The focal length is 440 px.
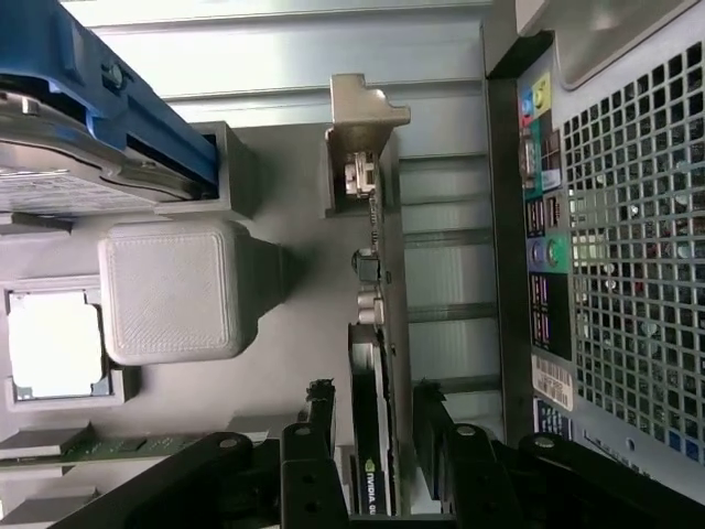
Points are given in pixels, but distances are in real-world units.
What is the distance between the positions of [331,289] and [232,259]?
140mm

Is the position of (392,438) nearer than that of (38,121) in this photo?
No

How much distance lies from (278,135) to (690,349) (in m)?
0.191

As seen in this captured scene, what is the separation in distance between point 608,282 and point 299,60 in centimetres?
18.2

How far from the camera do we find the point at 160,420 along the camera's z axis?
0.737ft

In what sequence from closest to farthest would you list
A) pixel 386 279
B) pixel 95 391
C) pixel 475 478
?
pixel 475 478, pixel 386 279, pixel 95 391

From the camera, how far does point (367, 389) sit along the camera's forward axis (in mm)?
153

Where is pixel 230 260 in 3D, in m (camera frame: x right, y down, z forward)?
(-0.024, -0.002, 0.086)

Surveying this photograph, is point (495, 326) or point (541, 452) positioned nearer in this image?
point (541, 452)

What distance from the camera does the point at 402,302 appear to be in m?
0.233

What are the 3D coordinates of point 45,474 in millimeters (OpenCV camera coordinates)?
(-143, 95, 200)

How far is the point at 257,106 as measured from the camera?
0.229 meters

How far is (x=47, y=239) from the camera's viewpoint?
0.220 metres

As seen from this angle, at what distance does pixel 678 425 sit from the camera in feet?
0.412

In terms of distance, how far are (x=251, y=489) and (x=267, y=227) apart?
14.9 cm

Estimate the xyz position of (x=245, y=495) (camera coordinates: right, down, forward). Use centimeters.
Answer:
(-2.3, 4.9, 9.3)

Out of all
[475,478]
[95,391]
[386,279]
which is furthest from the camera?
[95,391]

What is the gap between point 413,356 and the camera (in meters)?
0.233

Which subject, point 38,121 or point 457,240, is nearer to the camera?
point 38,121

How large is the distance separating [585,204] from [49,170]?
0.178m

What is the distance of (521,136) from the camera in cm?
20.9

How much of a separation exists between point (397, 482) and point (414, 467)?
85 millimetres

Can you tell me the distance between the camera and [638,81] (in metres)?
0.131
